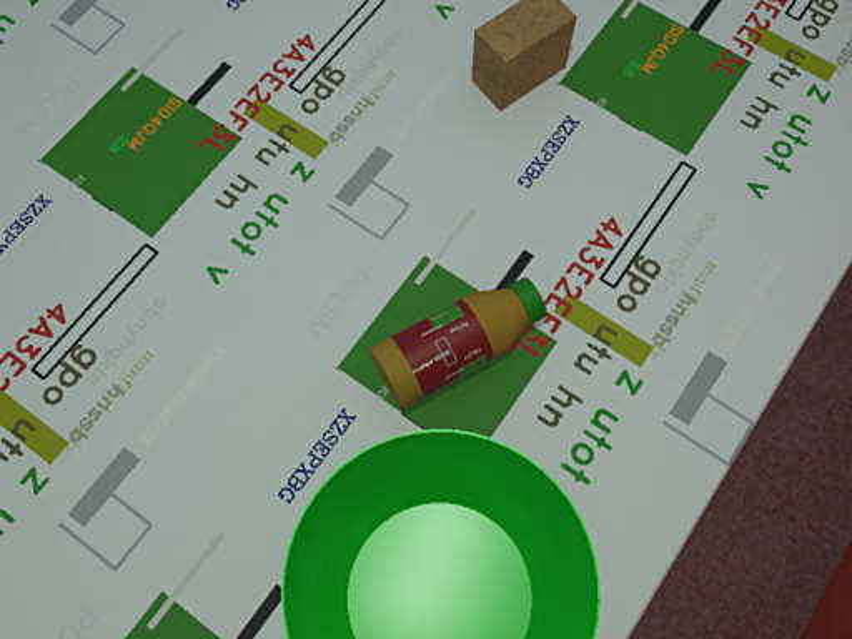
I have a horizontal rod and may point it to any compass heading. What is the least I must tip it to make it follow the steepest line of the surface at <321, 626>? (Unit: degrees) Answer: 78
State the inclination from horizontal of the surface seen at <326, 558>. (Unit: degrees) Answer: 78
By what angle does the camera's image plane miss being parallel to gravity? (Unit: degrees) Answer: 70
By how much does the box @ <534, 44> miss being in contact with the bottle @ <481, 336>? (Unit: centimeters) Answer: 15
